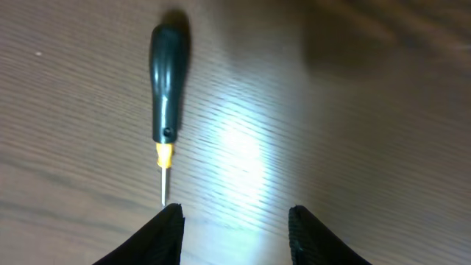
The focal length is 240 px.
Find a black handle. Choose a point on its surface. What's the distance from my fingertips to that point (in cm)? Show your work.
Where the fingertips would meet: pixel (235, 217), depth ≈ 9.5 cm
Black handle: pixel (169, 41), depth ≈ 13.4 cm
Ahead = object depth − fingertip depth = 13.4 − 9.5 = 3.9 cm
Right of the fingertips ≈ -3.7 cm
Down from the fingertips ≈ -8.5 cm
Straight-line distance = √(ahead² + right² + down²) = √(3.9² + (-3.7)² + (-8.5)²) = 10.1 cm
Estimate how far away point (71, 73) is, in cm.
16.7
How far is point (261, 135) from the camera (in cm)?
17.4
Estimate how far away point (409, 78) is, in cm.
14.7
